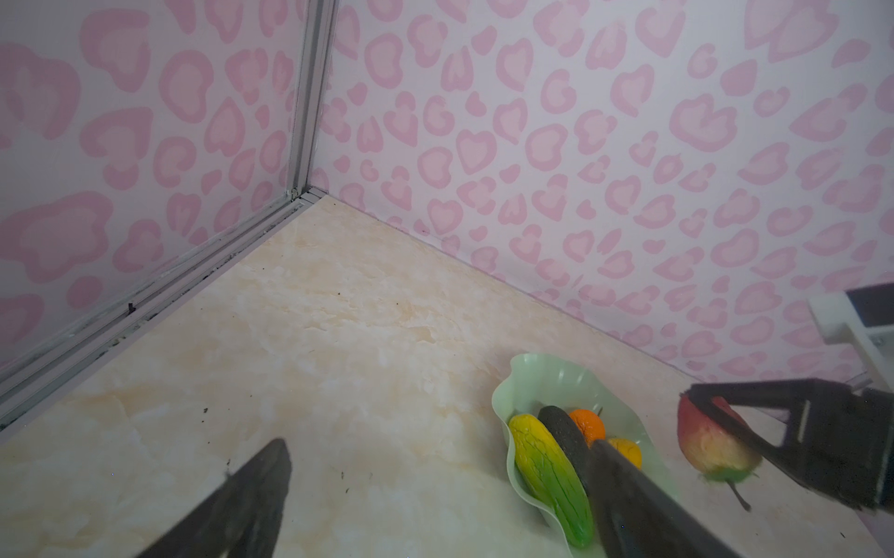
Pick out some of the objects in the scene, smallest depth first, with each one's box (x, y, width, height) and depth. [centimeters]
- yellow green cucumber: [508, 414, 87, 134]; 31.7 cm
- orange fruit: [569, 409, 37, 37]; 38.4 cm
- light green bowl: [492, 353, 185, 205]; 42.1 cm

